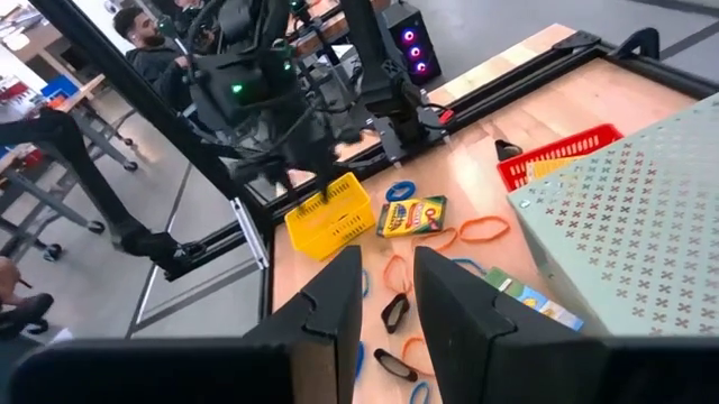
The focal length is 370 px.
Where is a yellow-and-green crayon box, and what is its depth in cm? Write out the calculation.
Location: (412, 217)
Edge pixels: (378, 220), (444, 212)
Span in pixels = √((444 - 378)² + (220 - 212)²) = 66 px
Physical span ≈ 11.6 cm
Distance = focal length × physical span / span in pixels = 370 × 11.6 / 66 = 65.0 cm
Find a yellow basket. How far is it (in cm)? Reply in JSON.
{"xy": [335, 229], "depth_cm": 62.3}
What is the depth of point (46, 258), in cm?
375.2
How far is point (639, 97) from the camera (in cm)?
55.4
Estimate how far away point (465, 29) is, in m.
2.96
